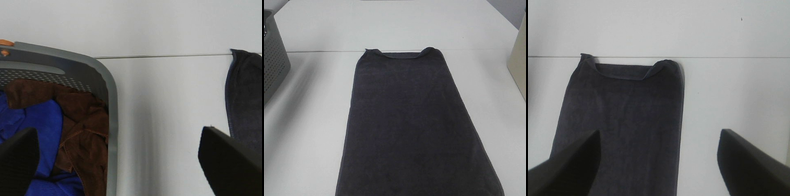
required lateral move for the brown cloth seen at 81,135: left
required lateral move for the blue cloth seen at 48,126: left
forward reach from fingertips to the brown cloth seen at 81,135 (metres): 0.21
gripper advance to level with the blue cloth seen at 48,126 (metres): 0.20
